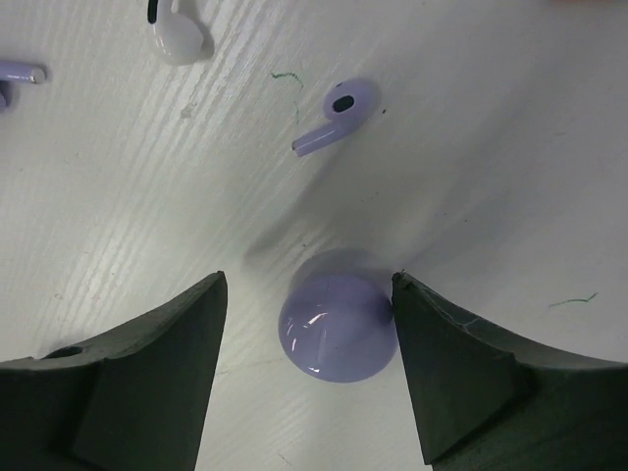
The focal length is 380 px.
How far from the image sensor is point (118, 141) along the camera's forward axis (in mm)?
145

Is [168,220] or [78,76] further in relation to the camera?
[168,220]

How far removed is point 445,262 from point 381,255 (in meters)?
0.025

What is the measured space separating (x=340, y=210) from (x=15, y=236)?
0.501ft

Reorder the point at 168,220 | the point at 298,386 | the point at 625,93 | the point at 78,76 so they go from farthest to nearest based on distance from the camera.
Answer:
the point at 298,386 → the point at 168,220 → the point at 78,76 → the point at 625,93

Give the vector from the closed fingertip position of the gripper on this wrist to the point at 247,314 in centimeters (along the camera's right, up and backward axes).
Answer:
(-2.9, -1.9, -2.7)

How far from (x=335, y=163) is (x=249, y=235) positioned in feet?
0.153

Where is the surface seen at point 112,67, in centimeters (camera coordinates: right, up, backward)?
(-7.0, 5.9, -13.2)

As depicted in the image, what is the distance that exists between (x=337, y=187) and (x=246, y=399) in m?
0.132

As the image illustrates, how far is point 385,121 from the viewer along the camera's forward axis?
0.126 m

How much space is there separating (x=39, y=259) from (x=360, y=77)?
169mm

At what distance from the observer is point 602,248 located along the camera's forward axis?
135 millimetres

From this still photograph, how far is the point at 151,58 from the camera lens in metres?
0.128

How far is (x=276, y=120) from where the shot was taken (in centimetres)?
13.2

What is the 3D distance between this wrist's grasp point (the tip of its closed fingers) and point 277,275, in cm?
1.9

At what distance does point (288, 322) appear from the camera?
15.0 centimetres

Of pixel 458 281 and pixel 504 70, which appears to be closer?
pixel 504 70

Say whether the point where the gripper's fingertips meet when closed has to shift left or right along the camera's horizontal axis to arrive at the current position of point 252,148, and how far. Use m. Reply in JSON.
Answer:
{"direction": "left", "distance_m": 0.020}

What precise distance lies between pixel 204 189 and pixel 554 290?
14.1 centimetres

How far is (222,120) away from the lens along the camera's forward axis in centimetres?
13.5

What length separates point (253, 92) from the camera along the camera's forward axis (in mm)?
129

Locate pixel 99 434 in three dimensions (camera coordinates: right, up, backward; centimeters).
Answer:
(-3.6, -3.3, -6.3)

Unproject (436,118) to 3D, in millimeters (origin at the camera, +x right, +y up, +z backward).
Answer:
(40, 38, -123)

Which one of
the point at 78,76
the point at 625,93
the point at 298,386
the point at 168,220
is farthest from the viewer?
the point at 298,386

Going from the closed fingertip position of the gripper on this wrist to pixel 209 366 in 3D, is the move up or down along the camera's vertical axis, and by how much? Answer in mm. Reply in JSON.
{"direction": "down", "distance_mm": 25}

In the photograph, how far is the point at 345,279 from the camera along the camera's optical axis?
0.149m

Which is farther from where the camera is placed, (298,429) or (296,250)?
(298,429)
